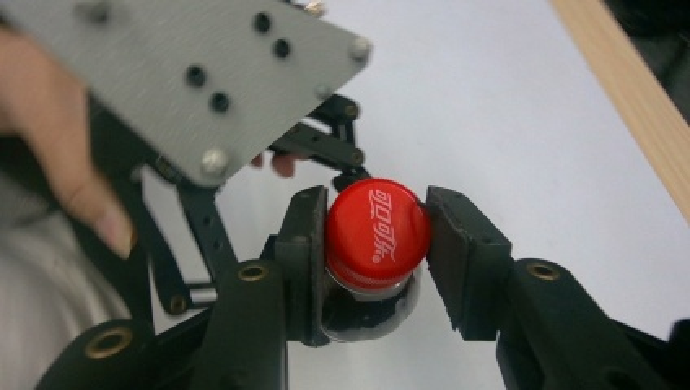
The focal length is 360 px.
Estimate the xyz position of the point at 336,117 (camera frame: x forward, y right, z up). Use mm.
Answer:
(166, -4, 36)

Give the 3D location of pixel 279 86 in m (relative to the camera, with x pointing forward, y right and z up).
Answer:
(0.088, -0.016, 0.027)

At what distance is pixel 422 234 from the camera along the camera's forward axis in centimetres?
9.2

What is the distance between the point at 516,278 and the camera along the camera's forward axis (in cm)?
6.8

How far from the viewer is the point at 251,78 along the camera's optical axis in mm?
84

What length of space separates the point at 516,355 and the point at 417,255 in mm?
31

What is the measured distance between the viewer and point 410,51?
394 mm

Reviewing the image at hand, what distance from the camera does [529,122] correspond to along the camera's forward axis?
0.369 metres

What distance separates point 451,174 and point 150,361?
32.0 cm

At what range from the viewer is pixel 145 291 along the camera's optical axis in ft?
1.033

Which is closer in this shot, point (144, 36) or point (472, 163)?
point (144, 36)

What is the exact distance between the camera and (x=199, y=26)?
7.8 cm

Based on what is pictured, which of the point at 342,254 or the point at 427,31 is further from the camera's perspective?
the point at 427,31

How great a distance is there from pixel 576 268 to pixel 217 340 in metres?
0.350

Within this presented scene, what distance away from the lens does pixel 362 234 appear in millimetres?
90

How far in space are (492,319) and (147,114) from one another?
86mm

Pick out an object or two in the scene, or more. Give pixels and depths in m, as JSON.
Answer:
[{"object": "red cap", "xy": [376, 225], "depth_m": 0.091}]

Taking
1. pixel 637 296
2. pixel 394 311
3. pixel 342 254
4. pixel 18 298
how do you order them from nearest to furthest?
1. pixel 342 254
2. pixel 394 311
3. pixel 18 298
4. pixel 637 296
